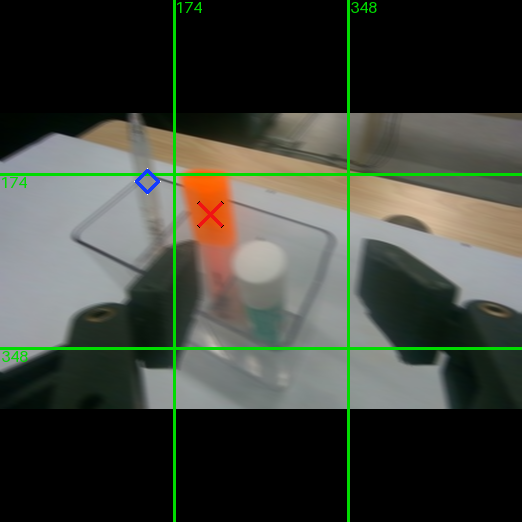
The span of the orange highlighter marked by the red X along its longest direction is 3in.
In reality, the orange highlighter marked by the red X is 1in wide.
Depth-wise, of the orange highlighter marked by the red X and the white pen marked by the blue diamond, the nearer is the orange highlighter.
